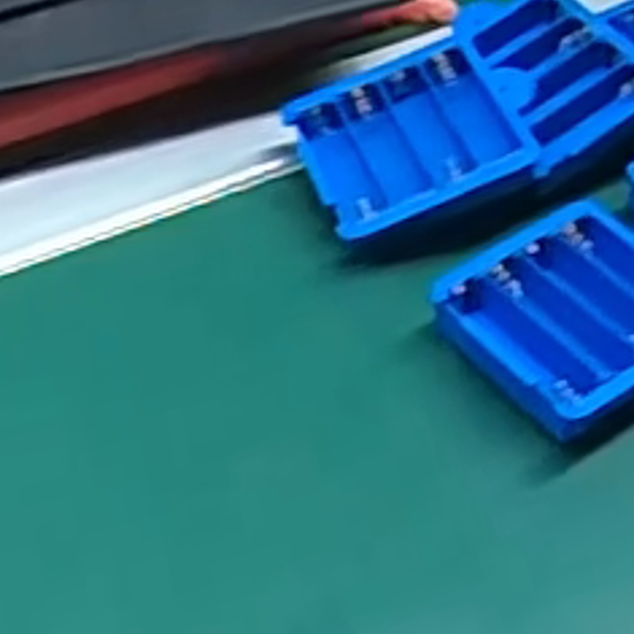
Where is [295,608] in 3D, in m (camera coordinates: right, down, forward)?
(-0.006, 0.080, 0.424)

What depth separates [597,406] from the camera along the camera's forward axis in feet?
1.42

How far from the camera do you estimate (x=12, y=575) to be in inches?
16.69

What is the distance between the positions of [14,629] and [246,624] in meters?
0.06

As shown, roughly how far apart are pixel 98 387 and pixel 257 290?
0.06 meters

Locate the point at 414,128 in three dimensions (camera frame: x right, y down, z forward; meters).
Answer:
(0.032, -0.063, 0.497)

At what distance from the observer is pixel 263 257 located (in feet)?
1.62

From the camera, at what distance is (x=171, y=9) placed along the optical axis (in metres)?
0.53

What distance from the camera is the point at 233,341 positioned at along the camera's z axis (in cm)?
47.7

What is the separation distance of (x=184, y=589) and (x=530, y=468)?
0.11 meters

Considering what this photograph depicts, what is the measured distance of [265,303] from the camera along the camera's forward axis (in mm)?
486

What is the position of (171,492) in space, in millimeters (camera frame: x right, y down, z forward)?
(-42, 51, 449)

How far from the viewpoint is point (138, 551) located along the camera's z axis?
0.43 metres

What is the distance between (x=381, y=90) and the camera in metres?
0.51

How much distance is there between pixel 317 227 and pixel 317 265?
0.047 feet

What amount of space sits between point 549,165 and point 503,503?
118mm

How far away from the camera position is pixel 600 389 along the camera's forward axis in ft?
1.43

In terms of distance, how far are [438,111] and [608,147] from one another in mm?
60
